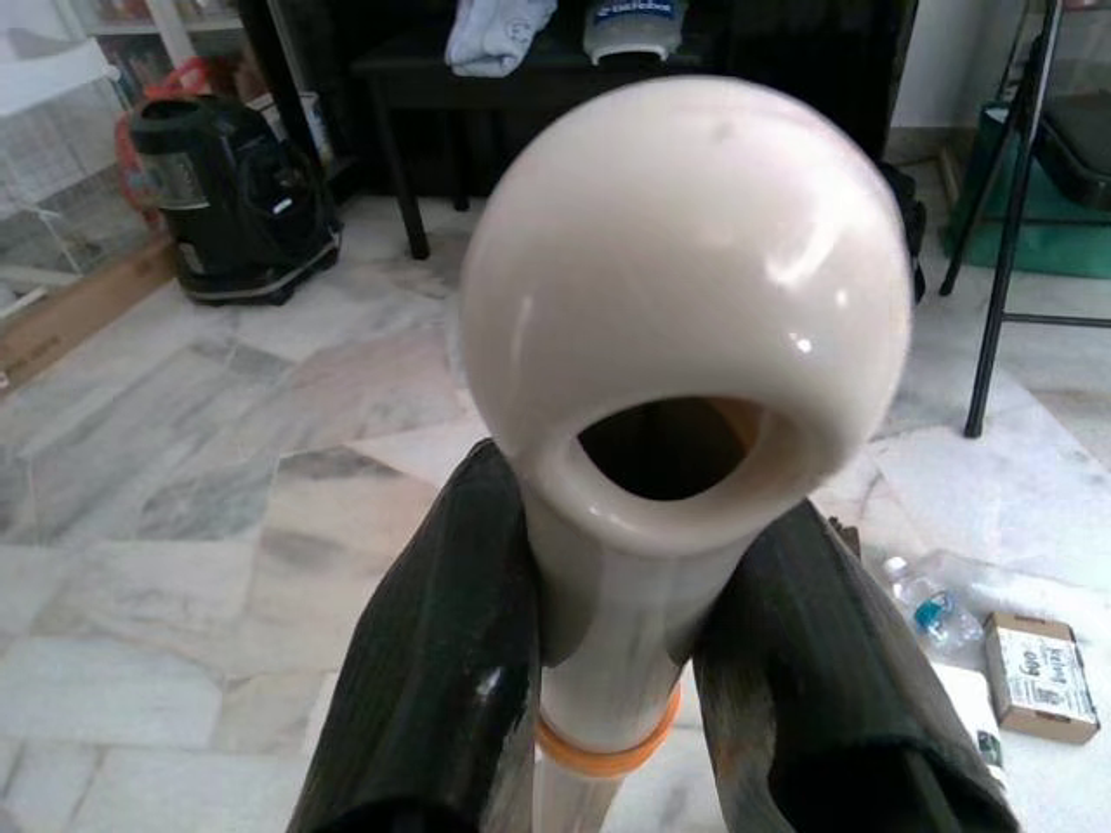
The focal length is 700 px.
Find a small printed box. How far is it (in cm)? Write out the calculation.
Pixel: (1035, 667)
Edges: (1028, 617), (1051, 738)
Size in pixels = √((1051 - 1028)² + (738 - 617)²) = 123 px
True size ≈ 12.6 cm
Distance from the camera = focal length · true size / size in pixels = 700 · 12.6 / 123 = 71.7 cm
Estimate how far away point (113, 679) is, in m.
0.882
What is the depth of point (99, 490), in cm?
113.7
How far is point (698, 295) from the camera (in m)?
0.058
